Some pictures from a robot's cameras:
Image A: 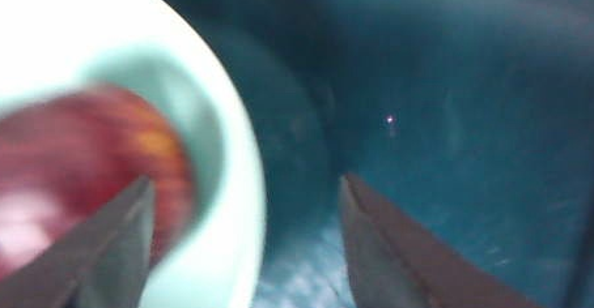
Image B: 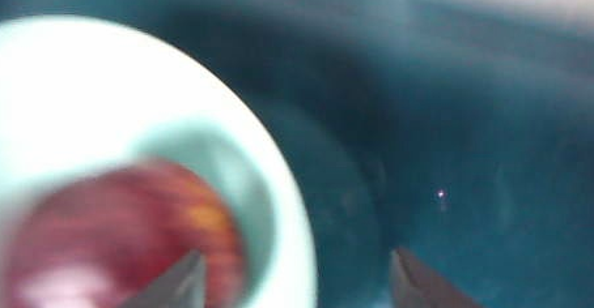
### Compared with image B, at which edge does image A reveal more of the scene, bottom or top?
Bottom.

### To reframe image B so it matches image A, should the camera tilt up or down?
Down.

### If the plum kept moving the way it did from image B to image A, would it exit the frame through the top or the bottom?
The top.

